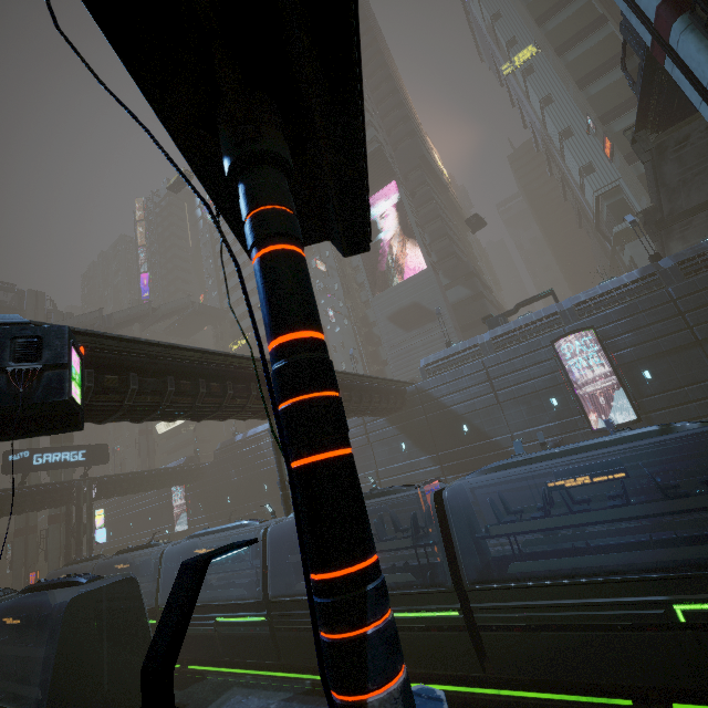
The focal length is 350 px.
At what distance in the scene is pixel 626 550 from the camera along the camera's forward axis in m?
10.4

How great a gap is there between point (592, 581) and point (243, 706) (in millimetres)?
13660

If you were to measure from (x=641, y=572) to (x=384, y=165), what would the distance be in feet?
163

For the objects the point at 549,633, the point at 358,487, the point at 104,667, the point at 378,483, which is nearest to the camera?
the point at 358,487

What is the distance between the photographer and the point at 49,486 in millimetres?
32469

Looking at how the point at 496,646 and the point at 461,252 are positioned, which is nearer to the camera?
the point at 496,646

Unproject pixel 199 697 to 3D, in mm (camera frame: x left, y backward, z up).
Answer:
(6563, -15055, -14608)

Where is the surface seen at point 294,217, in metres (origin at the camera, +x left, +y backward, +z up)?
(0.30, -1.79, 0.69)

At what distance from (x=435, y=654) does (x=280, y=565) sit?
7130mm

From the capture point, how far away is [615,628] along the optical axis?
834 centimetres

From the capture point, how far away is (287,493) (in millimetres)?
19969

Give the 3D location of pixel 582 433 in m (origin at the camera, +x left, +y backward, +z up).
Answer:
(-15.25, -23.62, -5.28)

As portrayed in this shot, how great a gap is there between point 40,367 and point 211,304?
67925 mm

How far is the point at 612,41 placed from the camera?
41094mm

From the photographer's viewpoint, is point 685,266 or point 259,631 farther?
point 685,266

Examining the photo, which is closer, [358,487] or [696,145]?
[358,487]

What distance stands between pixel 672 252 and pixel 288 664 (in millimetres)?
37254

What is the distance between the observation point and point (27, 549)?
4441 cm

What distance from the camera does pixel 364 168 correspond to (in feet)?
7.75

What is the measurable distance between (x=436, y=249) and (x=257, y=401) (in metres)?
37.7

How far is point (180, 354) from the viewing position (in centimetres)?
1420

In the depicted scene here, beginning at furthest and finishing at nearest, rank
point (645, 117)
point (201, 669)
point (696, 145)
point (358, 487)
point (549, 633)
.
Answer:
point (696, 145)
point (645, 117)
point (201, 669)
point (549, 633)
point (358, 487)

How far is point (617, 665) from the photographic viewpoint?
8.34m
